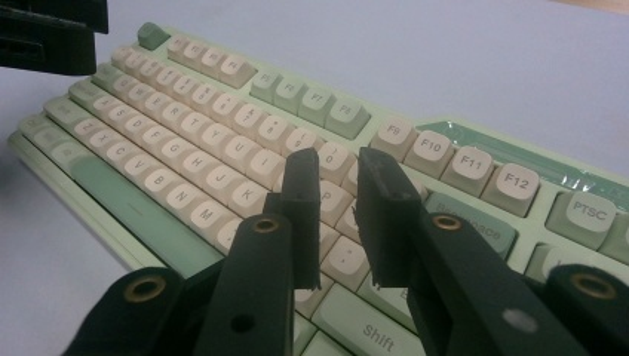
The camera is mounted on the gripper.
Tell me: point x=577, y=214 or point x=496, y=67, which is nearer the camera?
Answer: Point x=577, y=214.
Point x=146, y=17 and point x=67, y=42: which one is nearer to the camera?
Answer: Point x=67, y=42.
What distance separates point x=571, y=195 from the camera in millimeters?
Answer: 126 mm.
